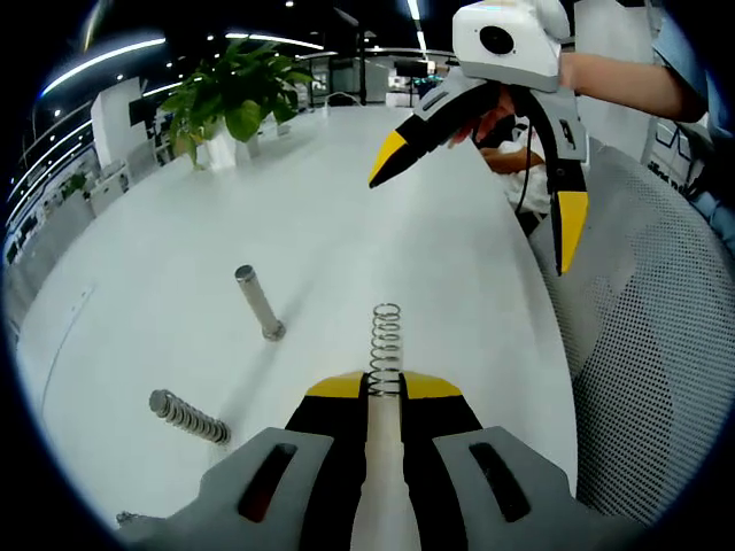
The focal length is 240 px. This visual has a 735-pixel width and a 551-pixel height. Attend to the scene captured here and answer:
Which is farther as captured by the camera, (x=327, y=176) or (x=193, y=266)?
(x=327, y=176)

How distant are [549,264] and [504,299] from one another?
79 millimetres

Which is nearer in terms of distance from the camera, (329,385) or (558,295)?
(329,385)

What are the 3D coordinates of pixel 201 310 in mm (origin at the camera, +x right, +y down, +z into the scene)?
(-150, 36, 167)

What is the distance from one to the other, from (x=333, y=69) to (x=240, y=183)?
5740mm

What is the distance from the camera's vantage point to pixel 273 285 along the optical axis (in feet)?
0.629

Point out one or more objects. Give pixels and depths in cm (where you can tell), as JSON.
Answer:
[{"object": "bare upright steel pin", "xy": [260, 301], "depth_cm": 13.2}, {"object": "coiled silver wire spring", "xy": [385, 344]}, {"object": "white tabletop", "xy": [172, 253], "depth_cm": 22.6}, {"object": "sprung pin", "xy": [190, 417]}]

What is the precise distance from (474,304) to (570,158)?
129 mm

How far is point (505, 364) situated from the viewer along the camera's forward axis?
0.455 feet

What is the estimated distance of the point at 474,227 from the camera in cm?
25.9

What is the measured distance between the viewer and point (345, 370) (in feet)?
0.459

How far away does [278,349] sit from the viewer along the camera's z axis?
0.148 meters

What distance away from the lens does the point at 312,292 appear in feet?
0.614

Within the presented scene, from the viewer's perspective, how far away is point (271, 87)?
370 millimetres

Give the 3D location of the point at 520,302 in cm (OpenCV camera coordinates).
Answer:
(12.1, 2.9, 17.8)

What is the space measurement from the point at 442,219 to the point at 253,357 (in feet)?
0.769

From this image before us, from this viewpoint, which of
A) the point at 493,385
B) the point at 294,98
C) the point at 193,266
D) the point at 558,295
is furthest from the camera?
the point at 294,98

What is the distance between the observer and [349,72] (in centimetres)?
409.8
